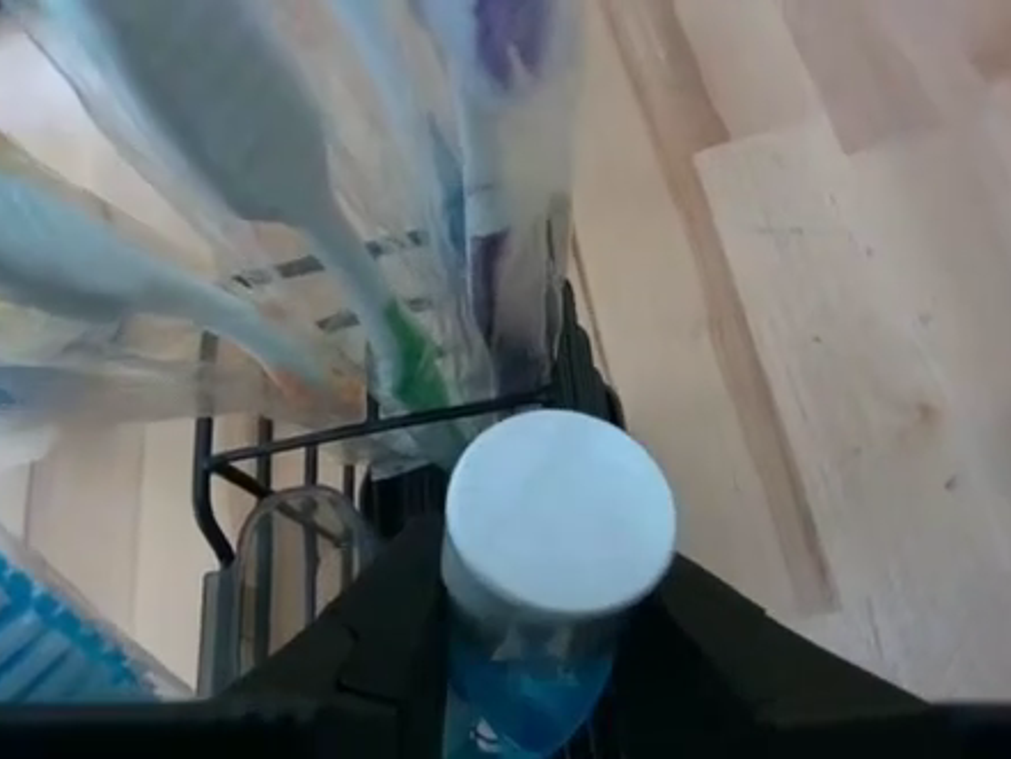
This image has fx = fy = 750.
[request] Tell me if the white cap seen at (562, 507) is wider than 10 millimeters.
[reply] yes
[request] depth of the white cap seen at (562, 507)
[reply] From the lens, the white cap seen at (562, 507) is about 74 millimeters away.
